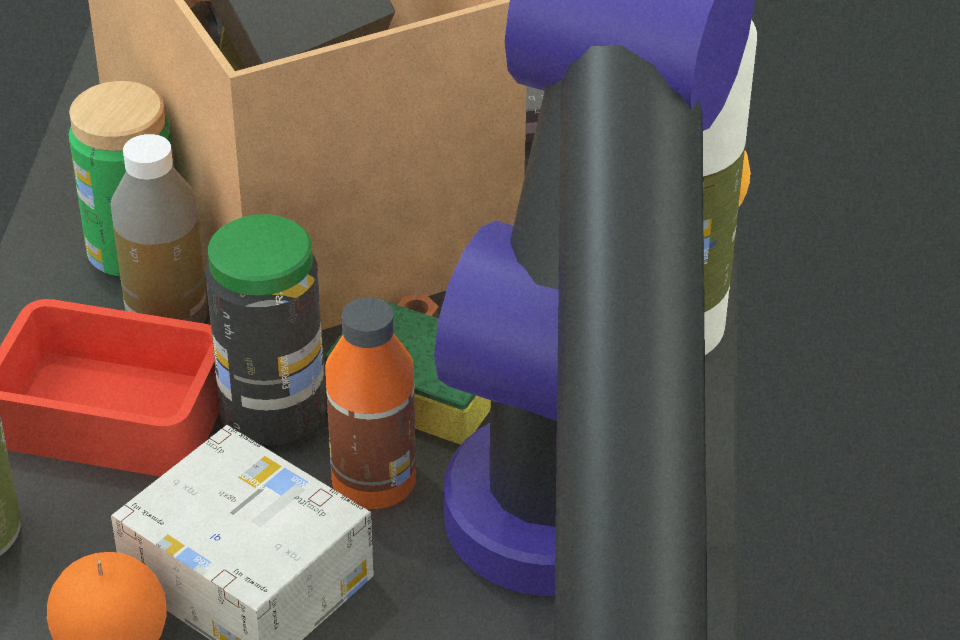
The distance of the tray at (107, 386) from the jar at (266, 328) is about 0.5 feet.
Weighing the point at (283, 293) against the point at (889, 200) for camera distance, the nearer is the point at (283, 293).
The tray at (107, 386) sits 4.5 feet from the camera.
Relative to the camera, the bottle at (371, 408) sits at a depth of 4.1 feet.
